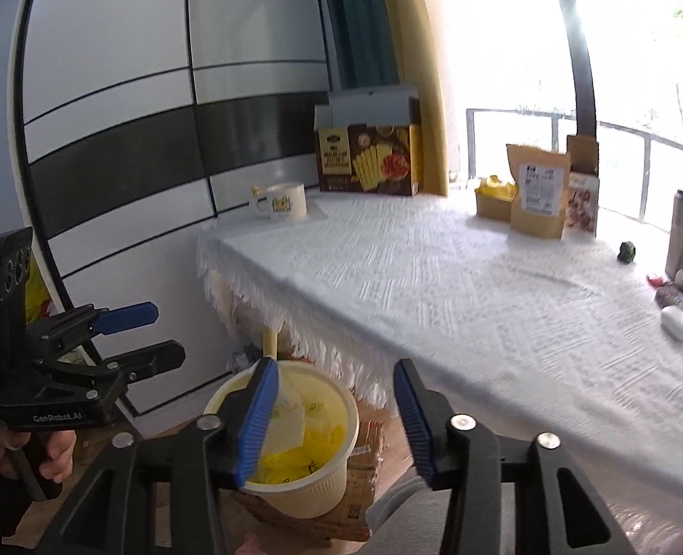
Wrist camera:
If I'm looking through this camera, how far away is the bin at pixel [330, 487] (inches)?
About 15.0 in from the camera.
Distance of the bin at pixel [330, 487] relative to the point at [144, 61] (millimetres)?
Somewhere around 1129 mm.
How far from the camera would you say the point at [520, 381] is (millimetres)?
220 mm or so.
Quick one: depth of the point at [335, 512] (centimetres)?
Around 44.2 cm.
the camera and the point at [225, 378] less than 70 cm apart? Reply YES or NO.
NO
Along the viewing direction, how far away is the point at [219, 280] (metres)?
Depth: 0.872 m.
